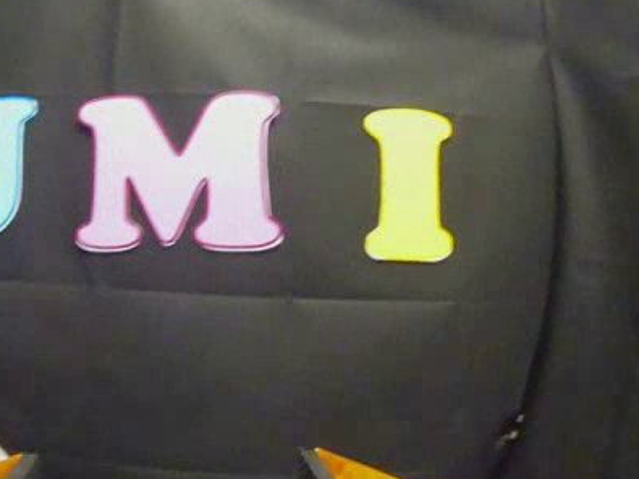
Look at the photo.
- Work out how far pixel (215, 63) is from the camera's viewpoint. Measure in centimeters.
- Pixel (215, 63) sits about 87.9 cm away.
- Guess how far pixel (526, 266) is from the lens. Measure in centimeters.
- Close to 93.9 cm.
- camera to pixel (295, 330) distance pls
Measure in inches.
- 34.9 in, roughly.
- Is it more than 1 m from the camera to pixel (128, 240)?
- no
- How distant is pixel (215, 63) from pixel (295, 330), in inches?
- Roughly 22.1 in.
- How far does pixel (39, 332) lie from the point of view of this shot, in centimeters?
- 82.5 cm, roughly.
